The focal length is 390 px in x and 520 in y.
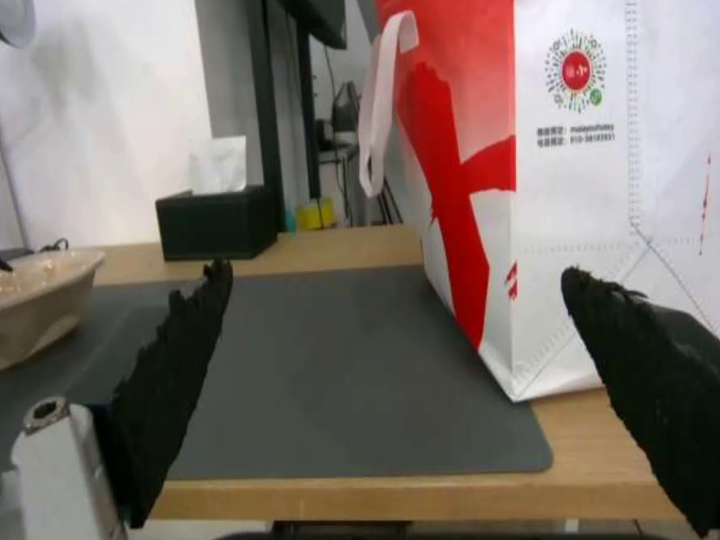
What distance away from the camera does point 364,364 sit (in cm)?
41.2

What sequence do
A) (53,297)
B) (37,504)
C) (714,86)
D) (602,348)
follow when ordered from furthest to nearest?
(53,297), (714,86), (602,348), (37,504)

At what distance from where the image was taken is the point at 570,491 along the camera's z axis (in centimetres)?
27.0

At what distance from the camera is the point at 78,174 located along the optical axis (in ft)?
3.155

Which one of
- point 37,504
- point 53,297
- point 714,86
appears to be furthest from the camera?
point 53,297

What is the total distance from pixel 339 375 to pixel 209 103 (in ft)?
2.297

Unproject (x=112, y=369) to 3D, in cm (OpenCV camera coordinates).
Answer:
(-4.9, 1.5, 7.8)

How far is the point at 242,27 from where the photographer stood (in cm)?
105.5

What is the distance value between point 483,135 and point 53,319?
0.509 meters

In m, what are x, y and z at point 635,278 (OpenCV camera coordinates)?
(0.218, 0.005, 0.307)

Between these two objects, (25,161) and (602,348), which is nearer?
(602,348)

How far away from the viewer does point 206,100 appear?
2.948ft

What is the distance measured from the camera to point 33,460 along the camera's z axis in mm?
65

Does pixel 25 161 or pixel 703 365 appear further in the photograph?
pixel 25 161

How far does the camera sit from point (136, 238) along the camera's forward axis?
98.0cm

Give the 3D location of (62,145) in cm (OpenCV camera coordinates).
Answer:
(-71.2, -22.4, 95.0)

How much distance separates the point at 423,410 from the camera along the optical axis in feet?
1.127

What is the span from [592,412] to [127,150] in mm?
1009

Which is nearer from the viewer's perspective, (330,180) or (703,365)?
(703,365)

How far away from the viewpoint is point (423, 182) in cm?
37.7

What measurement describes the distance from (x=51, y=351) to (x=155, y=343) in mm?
530

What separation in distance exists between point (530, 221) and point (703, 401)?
239 millimetres

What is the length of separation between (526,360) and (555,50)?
0.180m
